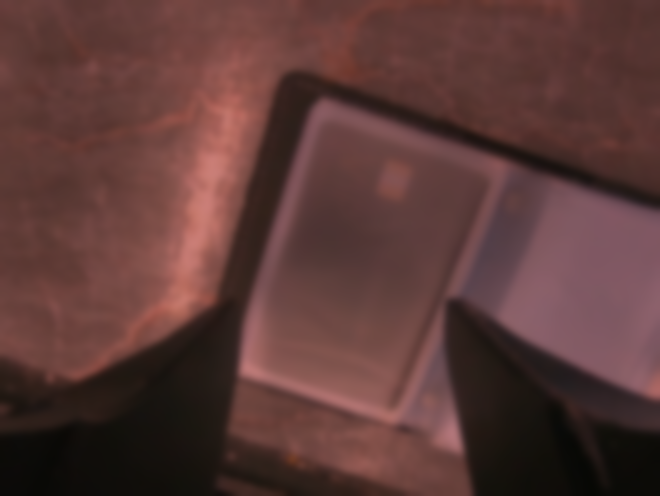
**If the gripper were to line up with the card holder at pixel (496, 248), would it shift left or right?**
I'd say right.

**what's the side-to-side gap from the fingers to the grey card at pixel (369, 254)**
I'd say 0.008m right.

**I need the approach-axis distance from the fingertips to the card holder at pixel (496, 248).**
The card holder at pixel (496, 248) is 0.022m ahead.

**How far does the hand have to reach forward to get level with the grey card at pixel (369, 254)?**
Around 0.022m forward.

